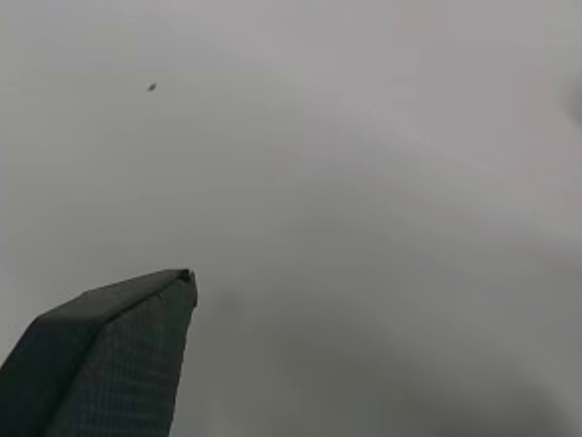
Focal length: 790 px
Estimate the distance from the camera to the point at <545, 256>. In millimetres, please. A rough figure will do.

132 millimetres

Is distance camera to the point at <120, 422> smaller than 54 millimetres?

no

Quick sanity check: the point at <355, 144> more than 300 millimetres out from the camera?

no

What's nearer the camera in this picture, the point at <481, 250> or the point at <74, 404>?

the point at <74, 404>

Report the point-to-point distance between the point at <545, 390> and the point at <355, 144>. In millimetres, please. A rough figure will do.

57 millimetres

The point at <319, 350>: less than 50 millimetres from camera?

no

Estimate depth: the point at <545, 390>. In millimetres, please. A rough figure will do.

116 millimetres

